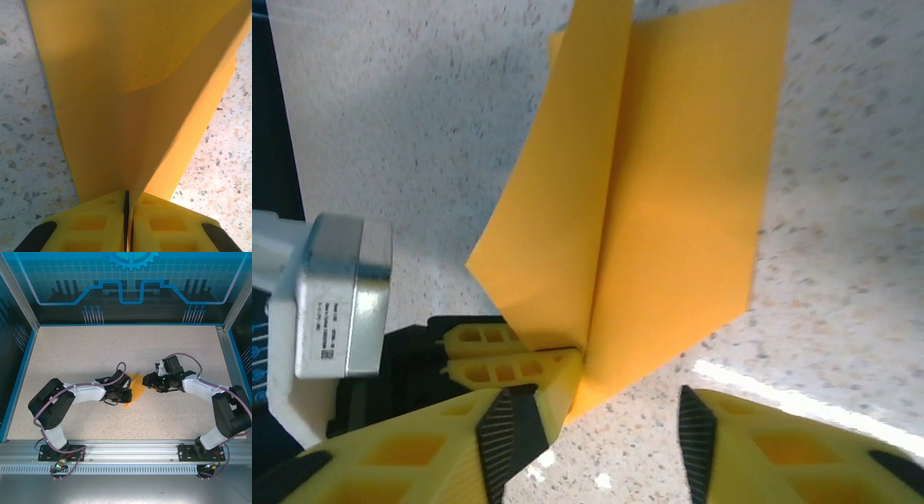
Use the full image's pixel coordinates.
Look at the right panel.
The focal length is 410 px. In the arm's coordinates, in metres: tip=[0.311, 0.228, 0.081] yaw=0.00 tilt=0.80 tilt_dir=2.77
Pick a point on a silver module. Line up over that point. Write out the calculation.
Silver module: at (341, 299)
Where the gripper would land: (738, 324)
Error right in the image ≈ -0.071 m
Error up in the image ≈ 0.018 m
Image right, in the arm's axes = (cos(yaw), sin(yaw)) = (cos(0.00), sin(0.00)) = (1.000, 0.000)
Image up, in the arm's axes = (-sin(yaw), cos(yaw)) = (0.000, 1.000)
Move = error right · image right + error up · image up = -0.071 · (1.000, 0.000) + 0.018 · (0.000, 1.000) = (-0.071, 0.018) m
Target = tip + move = (0.311, 0.228) + (-0.071, 0.018) = (0.240, 0.246) m
Length of the move = √((-0.071)² + 0.018²) = 0.073 m
Lined up before moving (within 0.02 m)? 0.073 ≥ 0.02, so no
